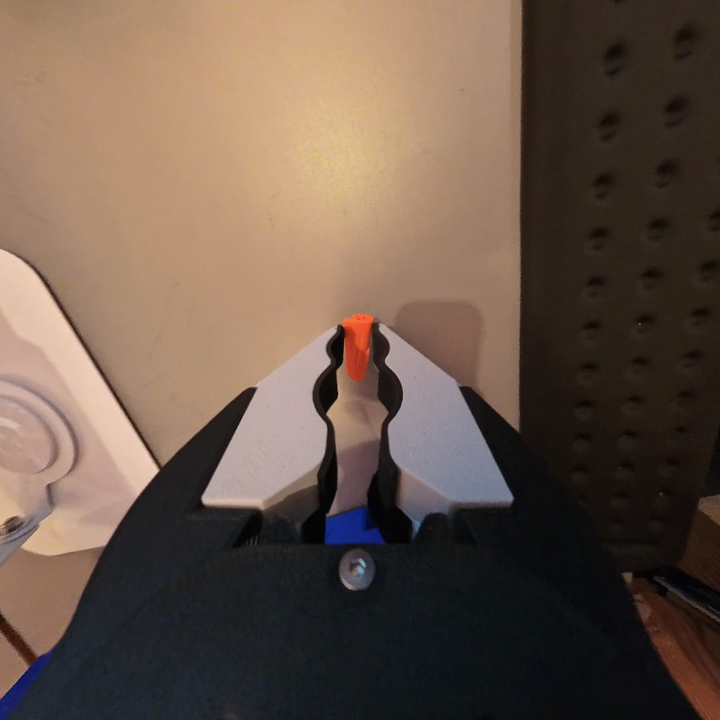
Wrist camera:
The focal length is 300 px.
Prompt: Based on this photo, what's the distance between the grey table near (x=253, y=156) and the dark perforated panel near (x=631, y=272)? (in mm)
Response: 192mm

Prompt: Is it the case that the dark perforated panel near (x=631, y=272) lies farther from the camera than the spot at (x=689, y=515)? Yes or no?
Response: No

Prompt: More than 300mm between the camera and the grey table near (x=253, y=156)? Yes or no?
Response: No

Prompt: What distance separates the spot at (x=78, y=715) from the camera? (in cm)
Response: 3.6cm

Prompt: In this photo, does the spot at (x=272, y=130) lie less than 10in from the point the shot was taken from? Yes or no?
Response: Yes

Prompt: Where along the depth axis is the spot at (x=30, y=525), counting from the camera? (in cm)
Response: 22.5cm

